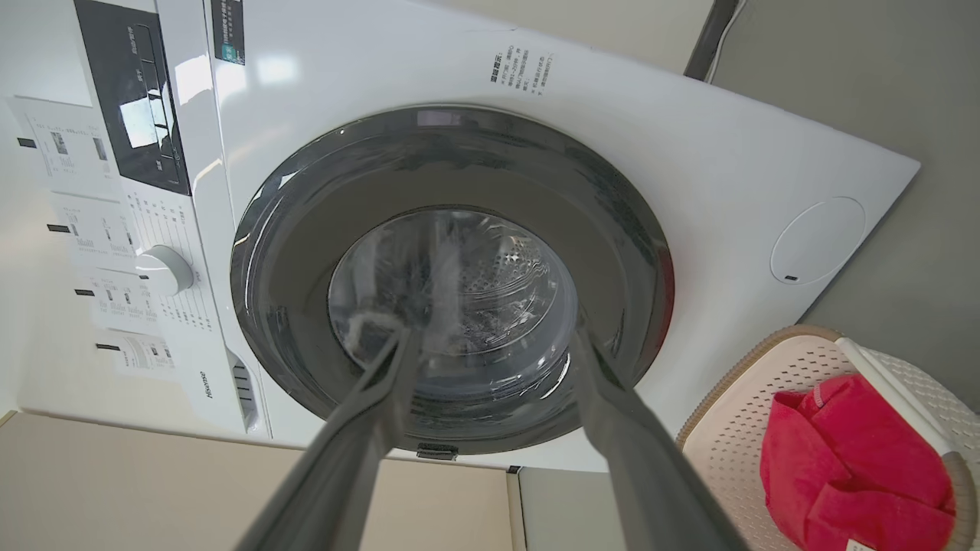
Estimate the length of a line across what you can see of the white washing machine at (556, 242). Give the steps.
Real span ≈ 73.7 cm
Edge pixels: (127, 200), (837, 271)
Span in the image = sqrt((837 - 127)^2 + (271 - 200)^2) = 714 px
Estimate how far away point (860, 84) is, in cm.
41.2
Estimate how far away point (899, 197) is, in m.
0.37
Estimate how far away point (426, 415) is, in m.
0.53
